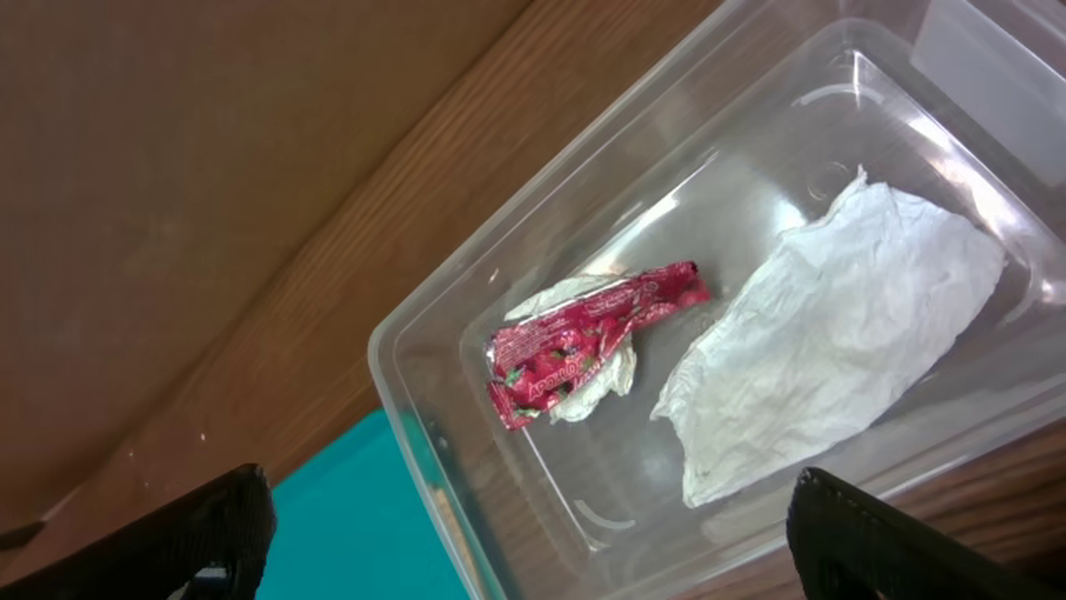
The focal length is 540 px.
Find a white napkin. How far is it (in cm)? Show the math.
Pixel: (871, 285)
Edge pixels: (685, 472), (946, 211)
Size in the image = √((946 − 685)² + (472 − 211)²) = 369 px
True size ≈ 17.7 cm
Distance from the camera = focal length × true size ÷ size in the image = 540 × 17.7 ÷ 369 = 25.9 cm
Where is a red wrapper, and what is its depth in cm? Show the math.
Pixel: (550, 350)
Edge pixels: (489, 392), (684, 262)
Size in the image = √((684 − 489)² + (392 − 262)²) = 234 px
True size ≈ 13.3 cm
Distance from the camera = focal length × true size ÷ size in the image = 540 × 13.3 ÷ 234 = 30.7 cm
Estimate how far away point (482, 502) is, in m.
0.392
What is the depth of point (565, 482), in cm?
35.5
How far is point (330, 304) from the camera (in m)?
0.492
